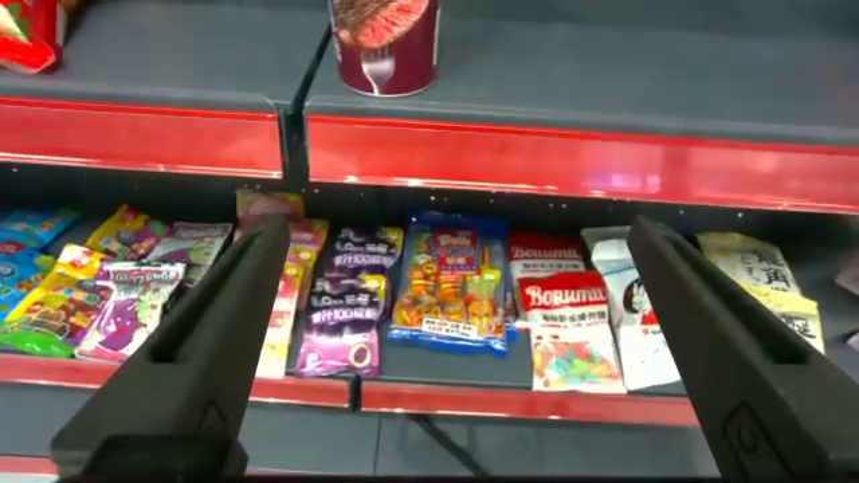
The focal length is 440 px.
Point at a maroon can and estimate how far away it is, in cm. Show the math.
Location: (385, 28)
Endpoints: (336, 48), (436, 48)
Apparent span = 436 - 336 = 100 px
Actual span ≈ 5.9 cm
Depth = focal length * actual span / apparent span = 440 * 5.9 / 100 = 26.0 cm
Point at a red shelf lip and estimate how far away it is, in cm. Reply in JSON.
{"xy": [385, 396], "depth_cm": 57.3}
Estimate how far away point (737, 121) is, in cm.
26.1
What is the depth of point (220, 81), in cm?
27.4
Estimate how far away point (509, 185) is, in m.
0.269
